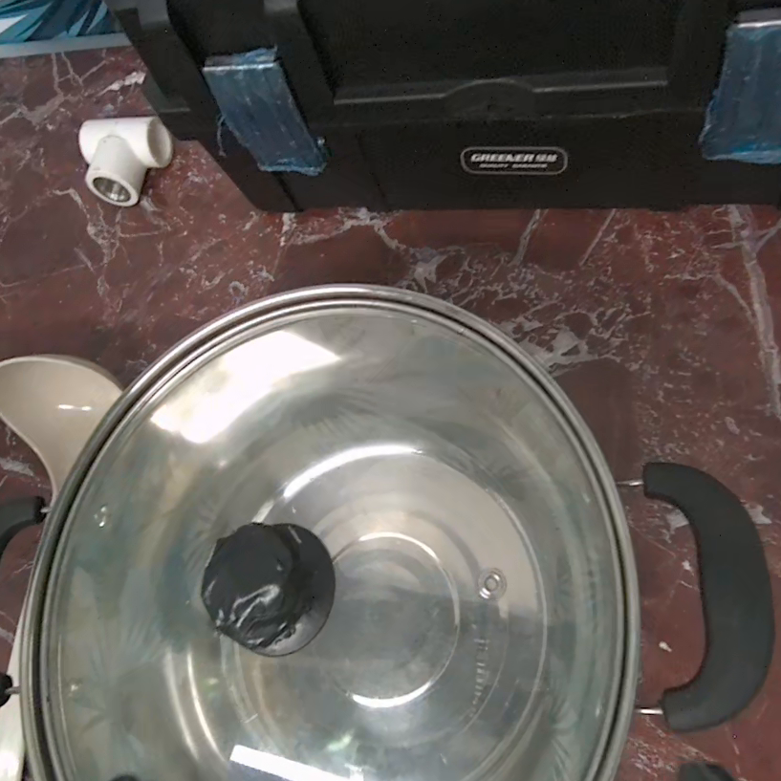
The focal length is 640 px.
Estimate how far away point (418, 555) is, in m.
0.370
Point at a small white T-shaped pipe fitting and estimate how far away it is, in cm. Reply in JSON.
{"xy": [122, 155], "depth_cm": 48.8}
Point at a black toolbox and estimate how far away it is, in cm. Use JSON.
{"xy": [553, 16], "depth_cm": 28.2}
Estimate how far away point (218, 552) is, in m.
0.230
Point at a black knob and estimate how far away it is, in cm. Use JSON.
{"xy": [271, 590], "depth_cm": 21.7}
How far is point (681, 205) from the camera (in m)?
0.387
